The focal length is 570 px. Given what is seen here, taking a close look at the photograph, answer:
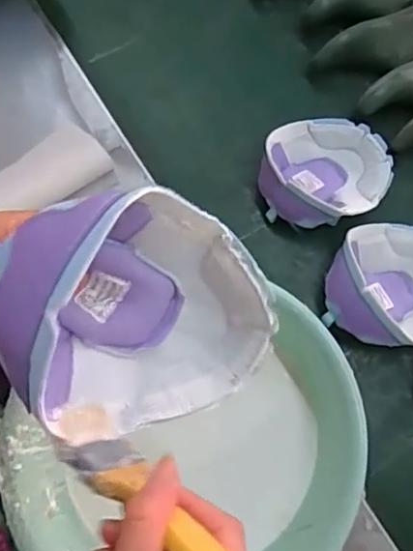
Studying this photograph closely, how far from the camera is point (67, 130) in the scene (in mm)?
697

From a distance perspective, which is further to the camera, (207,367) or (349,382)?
(349,382)

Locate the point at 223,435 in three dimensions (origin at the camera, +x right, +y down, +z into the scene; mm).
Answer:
(22, 190, 696)

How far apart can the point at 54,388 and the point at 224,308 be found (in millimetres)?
111

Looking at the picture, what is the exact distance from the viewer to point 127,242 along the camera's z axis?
1.093ft

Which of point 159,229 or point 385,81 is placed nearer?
point 159,229

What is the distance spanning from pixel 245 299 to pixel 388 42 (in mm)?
504

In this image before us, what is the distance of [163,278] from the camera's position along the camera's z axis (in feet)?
1.146

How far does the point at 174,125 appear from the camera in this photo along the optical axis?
732 millimetres

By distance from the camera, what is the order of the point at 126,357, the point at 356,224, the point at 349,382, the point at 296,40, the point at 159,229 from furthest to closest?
the point at 296,40
the point at 356,224
the point at 349,382
the point at 126,357
the point at 159,229

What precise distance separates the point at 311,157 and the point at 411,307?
0.717ft

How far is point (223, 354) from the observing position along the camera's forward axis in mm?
386

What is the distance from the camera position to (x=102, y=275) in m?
0.344

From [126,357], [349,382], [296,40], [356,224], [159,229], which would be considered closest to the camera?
[159,229]

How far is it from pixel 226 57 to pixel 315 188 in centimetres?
23.7

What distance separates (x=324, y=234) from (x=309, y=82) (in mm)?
222

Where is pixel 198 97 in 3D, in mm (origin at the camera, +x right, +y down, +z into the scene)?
(-9, -235, 746)

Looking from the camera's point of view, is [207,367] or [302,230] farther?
[302,230]

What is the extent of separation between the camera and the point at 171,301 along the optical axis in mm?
360

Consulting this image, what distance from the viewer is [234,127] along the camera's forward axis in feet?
2.416

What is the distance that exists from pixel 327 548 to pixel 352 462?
0.238 feet

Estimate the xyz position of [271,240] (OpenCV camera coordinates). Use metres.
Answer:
(0.080, -0.044, 0.698)

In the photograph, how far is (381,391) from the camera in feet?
2.129
